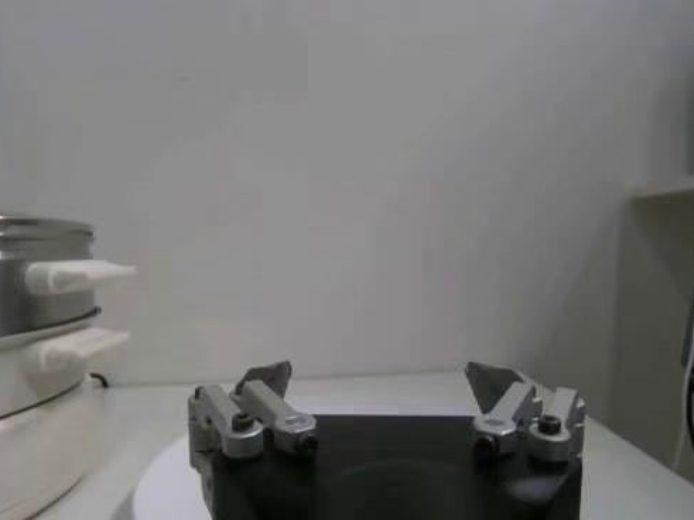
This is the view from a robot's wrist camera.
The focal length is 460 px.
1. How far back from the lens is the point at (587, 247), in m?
About 0.746 metres from the camera.
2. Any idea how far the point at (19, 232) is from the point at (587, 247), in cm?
The distance is about 75.2 centimetres.
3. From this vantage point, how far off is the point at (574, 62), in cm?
72.4 centimetres or so.
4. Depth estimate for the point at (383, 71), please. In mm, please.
706 millimetres.
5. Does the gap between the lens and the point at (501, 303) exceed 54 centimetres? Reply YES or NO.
YES
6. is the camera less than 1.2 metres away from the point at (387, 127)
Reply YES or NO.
YES
